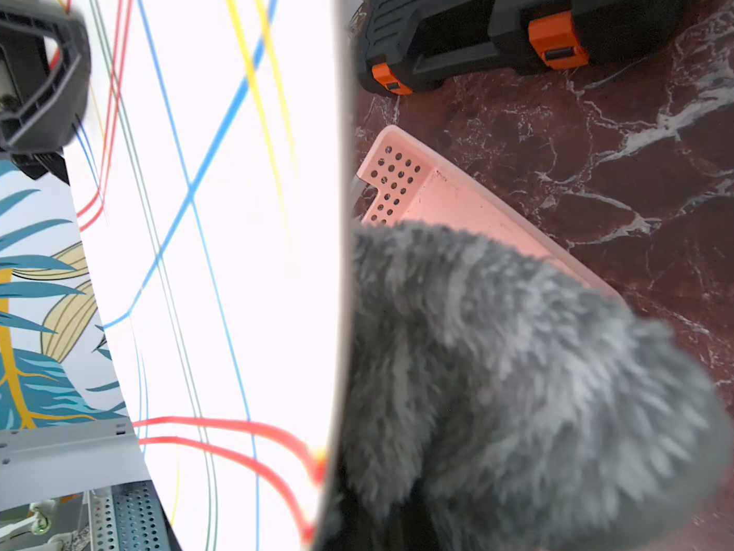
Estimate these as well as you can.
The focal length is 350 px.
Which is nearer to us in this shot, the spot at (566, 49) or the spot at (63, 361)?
spot at (566, 49)
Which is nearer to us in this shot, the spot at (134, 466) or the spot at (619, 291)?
spot at (619, 291)
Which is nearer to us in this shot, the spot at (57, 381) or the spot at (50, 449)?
spot at (50, 449)
